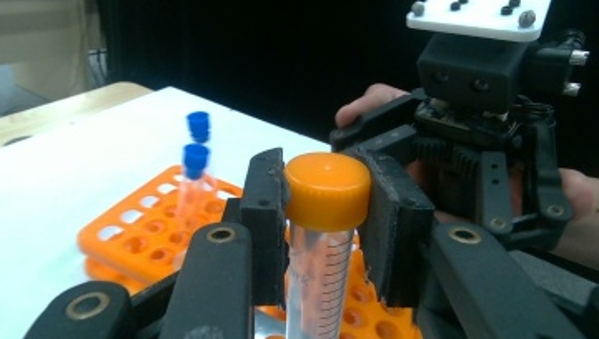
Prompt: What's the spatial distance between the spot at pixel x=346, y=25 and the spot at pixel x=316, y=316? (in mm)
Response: 1074 millimetres

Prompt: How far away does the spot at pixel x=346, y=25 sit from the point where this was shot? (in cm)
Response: 106.6 centimetres

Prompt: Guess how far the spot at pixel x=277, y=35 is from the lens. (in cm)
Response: 117.8 centimetres

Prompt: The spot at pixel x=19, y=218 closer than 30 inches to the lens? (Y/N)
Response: Y

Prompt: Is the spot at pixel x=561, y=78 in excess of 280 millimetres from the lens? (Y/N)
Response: N

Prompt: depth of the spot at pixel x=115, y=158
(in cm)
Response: 41.2 centimetres

